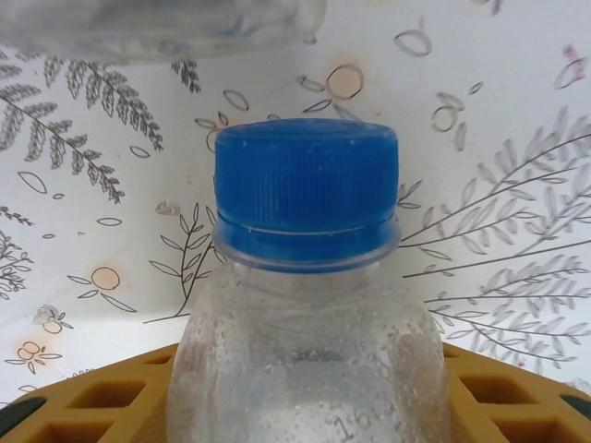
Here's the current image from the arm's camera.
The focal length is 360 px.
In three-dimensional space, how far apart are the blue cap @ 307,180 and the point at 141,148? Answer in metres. My estimate is 0.055 metres.
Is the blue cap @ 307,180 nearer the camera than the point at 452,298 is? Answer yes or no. Yes
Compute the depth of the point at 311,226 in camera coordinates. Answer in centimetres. Around 6.3 centimetres.
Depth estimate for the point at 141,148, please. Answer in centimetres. About 9.5 centimetres from the camera.
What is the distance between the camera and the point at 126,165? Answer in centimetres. Roughly 9.6 centimetres from the viewpoint.
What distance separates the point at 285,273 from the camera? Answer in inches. The depth is 2.6 inches.
